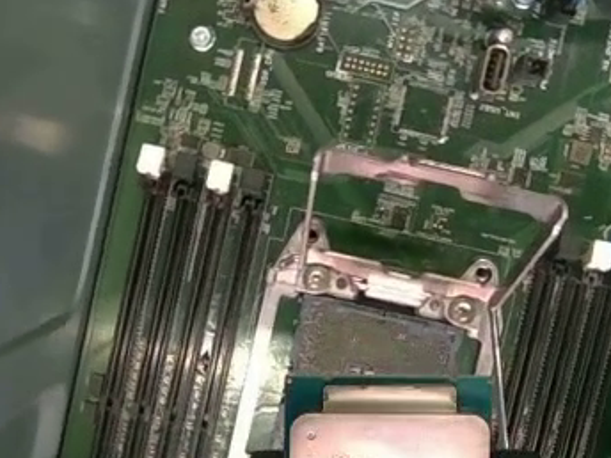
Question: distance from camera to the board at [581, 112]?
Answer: 8.6 inches

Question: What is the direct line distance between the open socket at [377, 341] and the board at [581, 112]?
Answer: 3.8 inches

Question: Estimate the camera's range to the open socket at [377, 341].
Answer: 8.8 inches

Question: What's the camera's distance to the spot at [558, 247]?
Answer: 8.6 inches

